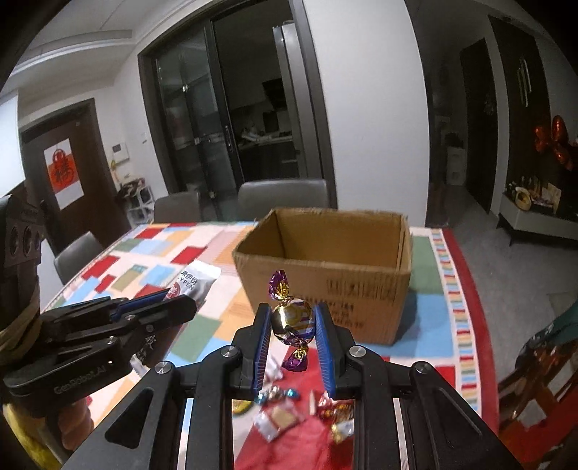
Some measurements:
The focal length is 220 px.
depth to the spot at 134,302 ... 5.0 inches
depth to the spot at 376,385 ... 2.4 inches
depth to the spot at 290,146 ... 125.6 inches
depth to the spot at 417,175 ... 44.3 inches
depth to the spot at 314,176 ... 60.8 inches
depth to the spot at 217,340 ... 14.1 inches
